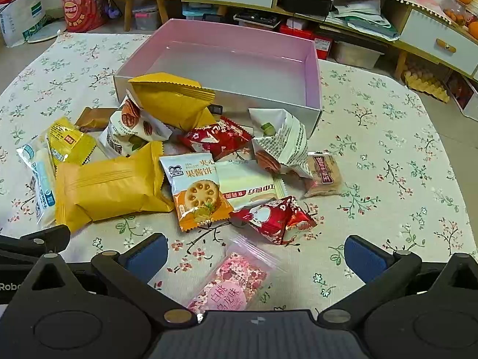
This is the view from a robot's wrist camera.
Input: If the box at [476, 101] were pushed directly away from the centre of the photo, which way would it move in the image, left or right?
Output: Right.
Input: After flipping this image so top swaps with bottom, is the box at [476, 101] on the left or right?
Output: Right.
